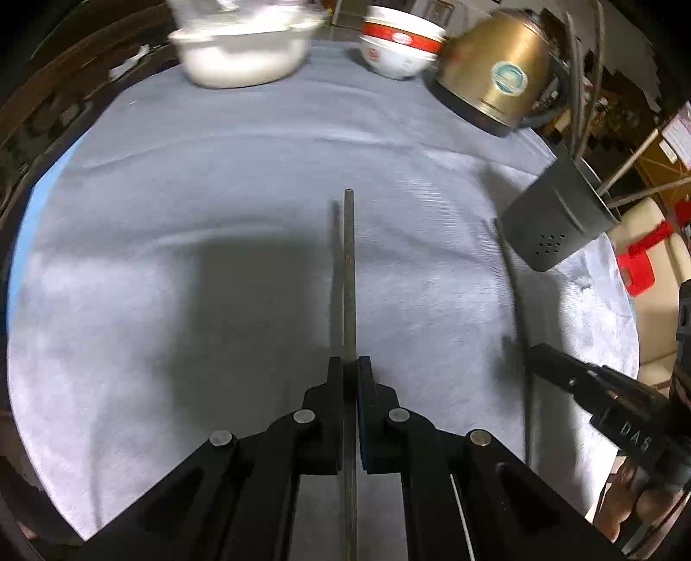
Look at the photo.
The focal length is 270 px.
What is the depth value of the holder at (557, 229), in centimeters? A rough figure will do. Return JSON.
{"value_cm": 15}
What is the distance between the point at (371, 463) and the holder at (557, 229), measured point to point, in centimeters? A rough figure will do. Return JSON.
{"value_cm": 20}
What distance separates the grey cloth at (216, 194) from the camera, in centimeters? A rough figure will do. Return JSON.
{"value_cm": 14}
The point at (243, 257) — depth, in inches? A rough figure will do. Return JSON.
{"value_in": 5}
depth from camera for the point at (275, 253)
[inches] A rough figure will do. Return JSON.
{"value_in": 5}
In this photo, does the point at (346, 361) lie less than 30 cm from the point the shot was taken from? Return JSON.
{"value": true}
